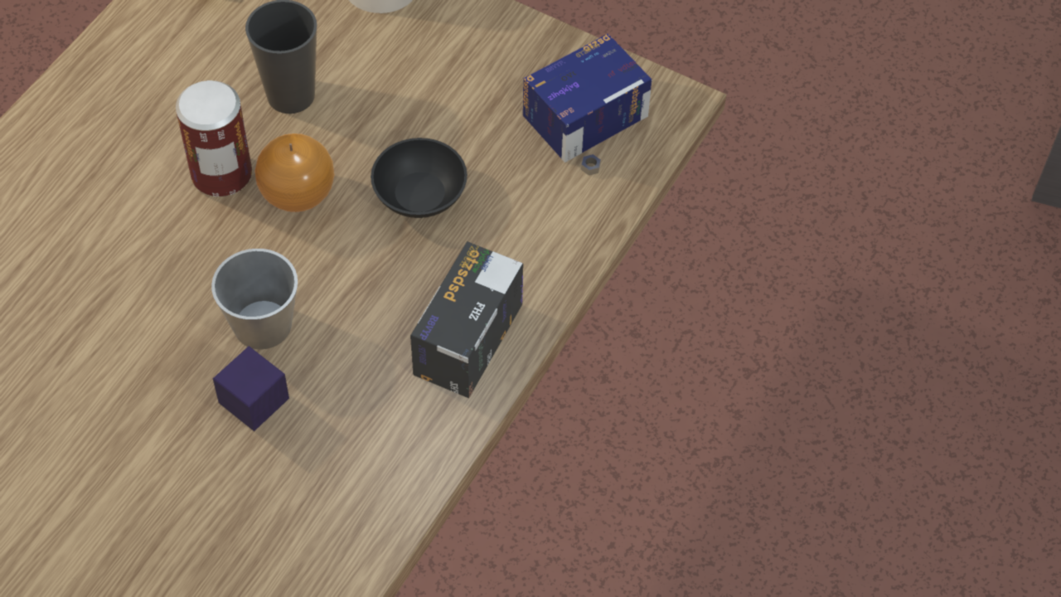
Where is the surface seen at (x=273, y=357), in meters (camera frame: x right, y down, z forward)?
(-0.261, 0.060, 1.876)

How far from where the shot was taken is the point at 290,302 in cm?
182.6

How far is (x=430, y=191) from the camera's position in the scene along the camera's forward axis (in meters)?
1.991

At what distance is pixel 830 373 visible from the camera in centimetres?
296.3

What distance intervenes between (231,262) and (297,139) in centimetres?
16.4

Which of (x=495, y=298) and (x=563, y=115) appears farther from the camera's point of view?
(x=563, y=115)

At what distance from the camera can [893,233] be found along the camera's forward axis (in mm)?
3118

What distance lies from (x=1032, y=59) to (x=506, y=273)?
5.919 ft

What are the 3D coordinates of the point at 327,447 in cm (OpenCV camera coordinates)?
(-20.0, 14.6, 182.0)

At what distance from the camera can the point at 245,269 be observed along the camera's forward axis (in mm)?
1872

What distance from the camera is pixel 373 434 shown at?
1.828 m

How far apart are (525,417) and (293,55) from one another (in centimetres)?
107.7

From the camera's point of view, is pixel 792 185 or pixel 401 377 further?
pixel 792 185

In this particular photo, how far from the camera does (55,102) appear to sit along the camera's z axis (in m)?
2.056

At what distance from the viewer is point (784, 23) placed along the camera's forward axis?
3375 mm

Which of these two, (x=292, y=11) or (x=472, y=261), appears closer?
(x=472, y=261)

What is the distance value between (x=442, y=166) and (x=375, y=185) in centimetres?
8.3

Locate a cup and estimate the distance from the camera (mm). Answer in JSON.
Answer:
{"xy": [284, 53], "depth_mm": 1952}
